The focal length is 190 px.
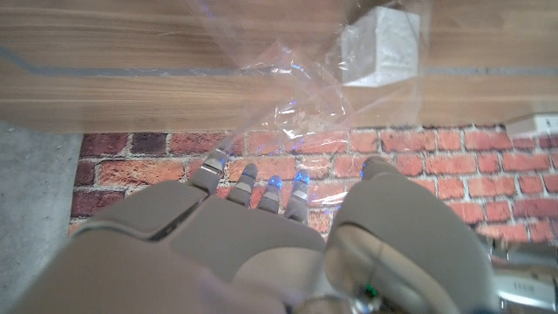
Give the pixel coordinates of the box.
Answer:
(379, 44)

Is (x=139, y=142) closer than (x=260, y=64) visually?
No

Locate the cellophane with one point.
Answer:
(288, 87)

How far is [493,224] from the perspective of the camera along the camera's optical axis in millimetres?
597

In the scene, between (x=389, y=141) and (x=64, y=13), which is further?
(x=389, y=141)

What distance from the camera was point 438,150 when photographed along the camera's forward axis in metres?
0.601

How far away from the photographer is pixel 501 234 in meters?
0.596

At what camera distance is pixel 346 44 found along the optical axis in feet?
0.799

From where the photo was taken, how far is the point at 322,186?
545 mm

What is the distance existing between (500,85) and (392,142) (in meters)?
0.243

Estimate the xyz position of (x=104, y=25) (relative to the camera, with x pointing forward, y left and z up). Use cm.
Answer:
(19.6, 18.0, 12.9)

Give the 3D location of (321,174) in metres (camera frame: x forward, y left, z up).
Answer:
(0.548, -0.110, -0.029)

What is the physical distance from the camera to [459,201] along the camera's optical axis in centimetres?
59.2

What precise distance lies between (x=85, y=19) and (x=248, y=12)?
0.158m

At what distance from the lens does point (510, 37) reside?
0.818ft

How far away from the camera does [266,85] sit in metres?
0.320

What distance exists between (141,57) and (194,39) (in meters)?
0.079

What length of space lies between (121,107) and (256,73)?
28.1 centimetres

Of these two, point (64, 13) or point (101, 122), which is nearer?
point (64, 13)
